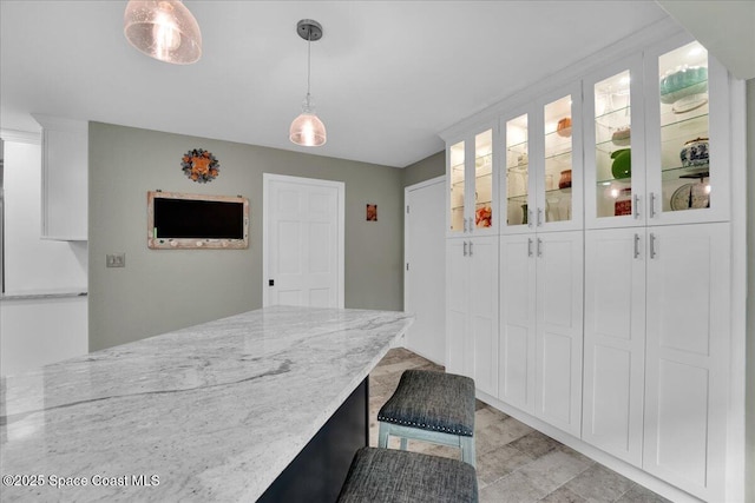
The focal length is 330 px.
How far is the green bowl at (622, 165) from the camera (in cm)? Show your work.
Edge pixels: (621, 149), (621, 179)
Physical size ≈ 17.0 cm
Apparent size = 179 - 149 = 30 px
Depth = focal length * physical size / apparent size = 330 * 17.0 / 30 = 187.0 cm
